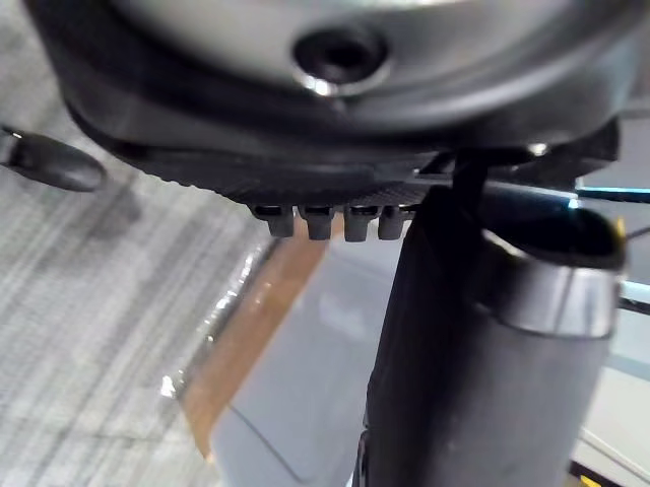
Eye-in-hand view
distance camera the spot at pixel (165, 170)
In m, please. 0.060 m
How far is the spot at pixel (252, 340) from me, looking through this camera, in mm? 663 mm
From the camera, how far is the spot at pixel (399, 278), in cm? 6.1 cm
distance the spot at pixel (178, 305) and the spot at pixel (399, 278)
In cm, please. 68.9 cm
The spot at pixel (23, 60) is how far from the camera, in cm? 43.1 cm
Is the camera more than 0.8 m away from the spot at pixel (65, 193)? no
